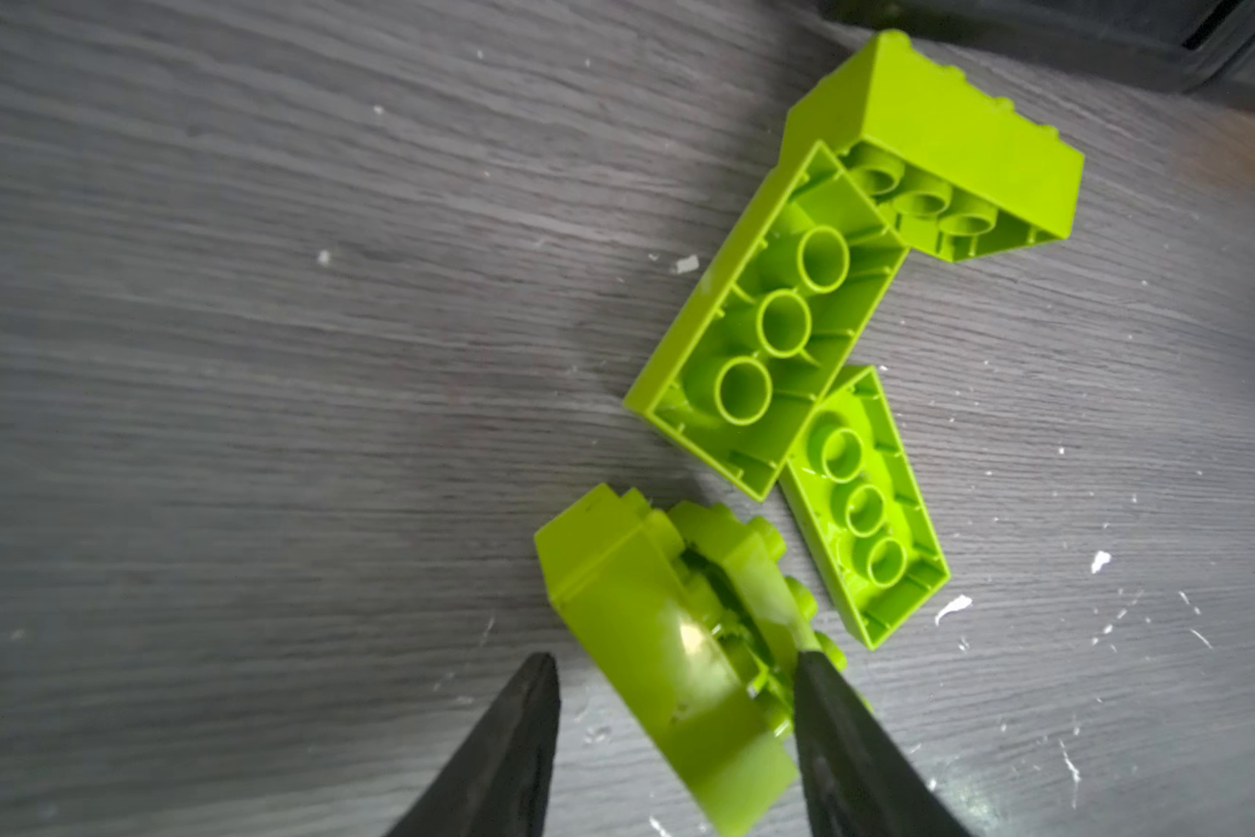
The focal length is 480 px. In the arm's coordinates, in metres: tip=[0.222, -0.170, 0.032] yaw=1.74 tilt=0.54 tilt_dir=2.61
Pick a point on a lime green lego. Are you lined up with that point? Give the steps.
Lime green lego: pixel (970, 176)
Where the gripper would land: (667, 686)
Gap right in the picture ≈ 0.064 m
Gap up in the picture ≈ 0.096 m
Picture right, in the arm's axes = (cos(yaw), sin(yaw)) = (cos(1.74), sin(1.74)) = (-0.168, 0.986)
Picture up, in the arm's axes = (-sin(yaw), cos(yaw)) = (-0.986, -0.168)
Move = gap right × picture right + gap up × picture up = 0.064 × (-0.168, 0.986) + 0.096 × (-0.986, -0.168) = (-0.105, 0.047) m
Goal = tip + move = (0.222, -0.170) + (-0.105, 0.047) = (0.117, -0.123) m
Length of the move = √((-0.105)² + 0.047²) = 0.115 m
Lined up (within 0.02 m)? 0.115 ≥ 0.02, so no
